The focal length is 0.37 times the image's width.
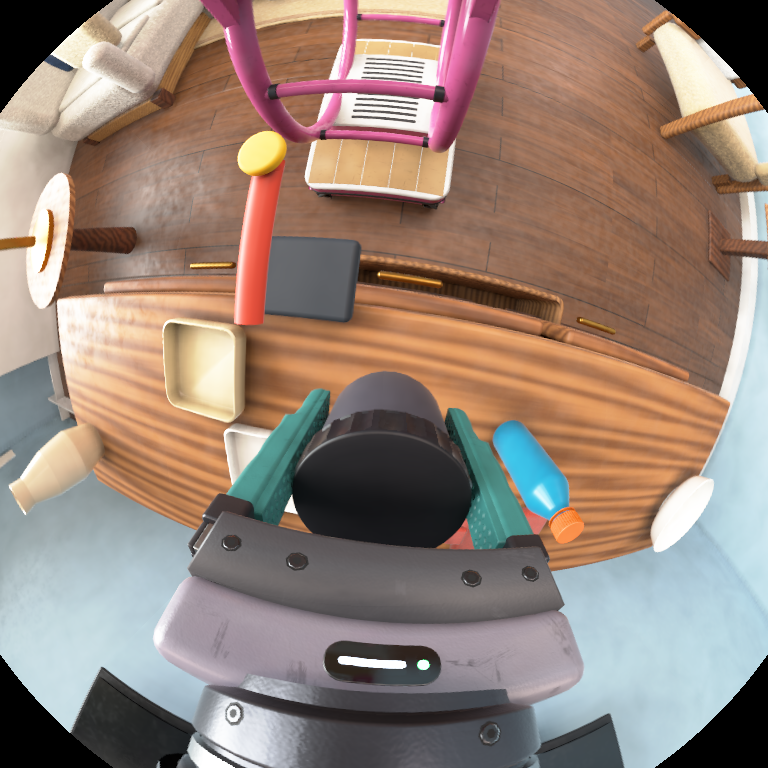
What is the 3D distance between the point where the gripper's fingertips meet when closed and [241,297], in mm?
144

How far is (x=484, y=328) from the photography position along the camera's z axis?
349mm

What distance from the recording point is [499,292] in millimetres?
962

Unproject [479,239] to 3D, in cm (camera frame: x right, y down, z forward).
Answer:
(38.1, -57.6, 98.5)

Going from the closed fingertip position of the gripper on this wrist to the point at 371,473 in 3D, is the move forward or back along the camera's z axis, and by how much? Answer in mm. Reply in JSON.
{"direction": "back", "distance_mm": 76}

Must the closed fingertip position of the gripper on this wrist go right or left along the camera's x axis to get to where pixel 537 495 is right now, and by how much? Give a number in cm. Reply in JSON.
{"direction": "right", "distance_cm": 16.1}

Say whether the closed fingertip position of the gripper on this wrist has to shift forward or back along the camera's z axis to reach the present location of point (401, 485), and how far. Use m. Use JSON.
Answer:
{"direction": "back", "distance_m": 0.074}

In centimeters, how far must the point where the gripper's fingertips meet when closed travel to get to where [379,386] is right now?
4.1

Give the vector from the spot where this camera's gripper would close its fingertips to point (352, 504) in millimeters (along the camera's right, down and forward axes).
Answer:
(-14, 28, -70)

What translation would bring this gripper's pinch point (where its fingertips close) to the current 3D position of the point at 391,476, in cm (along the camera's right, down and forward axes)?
(0.0, 1.5, -7.6)

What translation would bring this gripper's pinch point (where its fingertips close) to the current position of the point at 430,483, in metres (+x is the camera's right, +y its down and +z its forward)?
(0.014, 0.018, -0.075)

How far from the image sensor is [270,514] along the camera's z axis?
0.077m

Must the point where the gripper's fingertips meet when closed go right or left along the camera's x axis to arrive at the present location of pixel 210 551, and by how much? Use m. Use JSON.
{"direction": "left", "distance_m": 0.039}

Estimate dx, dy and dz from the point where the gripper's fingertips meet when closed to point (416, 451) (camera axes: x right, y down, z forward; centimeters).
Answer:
(0.8, 0.5, -7.9)

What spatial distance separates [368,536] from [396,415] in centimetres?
5.2

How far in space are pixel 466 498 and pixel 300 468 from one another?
6.0cm

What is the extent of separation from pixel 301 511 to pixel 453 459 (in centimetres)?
6.2

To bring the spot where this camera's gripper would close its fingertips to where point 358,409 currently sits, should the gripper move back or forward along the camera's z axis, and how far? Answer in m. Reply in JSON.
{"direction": "back", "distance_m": 0.058}

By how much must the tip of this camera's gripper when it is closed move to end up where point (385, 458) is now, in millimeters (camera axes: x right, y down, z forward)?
(-2, 8, -78)

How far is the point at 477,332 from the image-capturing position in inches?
13.70
